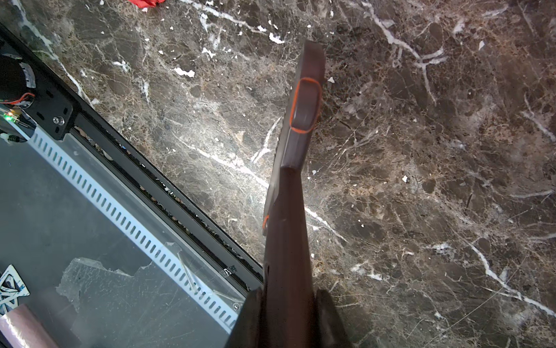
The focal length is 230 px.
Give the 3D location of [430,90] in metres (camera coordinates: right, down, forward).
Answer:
(0.180, -0.092, 0.260)

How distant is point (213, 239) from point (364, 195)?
233 mm

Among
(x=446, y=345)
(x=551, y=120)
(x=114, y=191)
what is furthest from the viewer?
(x=114, y=191)

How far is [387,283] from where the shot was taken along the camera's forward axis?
312 mm

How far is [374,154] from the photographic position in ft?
0.939

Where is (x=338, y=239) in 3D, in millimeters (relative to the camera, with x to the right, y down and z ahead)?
(86, 86, 317)

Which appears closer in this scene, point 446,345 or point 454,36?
point 454,36

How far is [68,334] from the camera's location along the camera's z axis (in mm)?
467

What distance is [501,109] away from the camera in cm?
24.8

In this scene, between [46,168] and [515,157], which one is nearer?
[515,157]

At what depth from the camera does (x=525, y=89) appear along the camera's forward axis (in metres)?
0.240

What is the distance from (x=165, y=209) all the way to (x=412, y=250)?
1.216 feet

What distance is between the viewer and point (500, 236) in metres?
0.270

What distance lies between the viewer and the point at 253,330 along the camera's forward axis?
6.7 centimetres

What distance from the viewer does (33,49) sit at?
370mm

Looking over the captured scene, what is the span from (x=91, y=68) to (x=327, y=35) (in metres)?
0.352

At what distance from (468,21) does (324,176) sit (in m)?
0.225

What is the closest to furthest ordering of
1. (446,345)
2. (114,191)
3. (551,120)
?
1. (551,120)
2. (446,345)
3. (114,191)

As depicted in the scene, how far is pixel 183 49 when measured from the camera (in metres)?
0.317

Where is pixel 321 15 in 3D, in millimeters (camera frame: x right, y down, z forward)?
(53, -178, 272)

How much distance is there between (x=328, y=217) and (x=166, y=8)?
13.62 inches

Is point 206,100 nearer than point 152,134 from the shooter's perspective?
Yes

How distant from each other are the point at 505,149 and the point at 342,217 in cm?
20.2
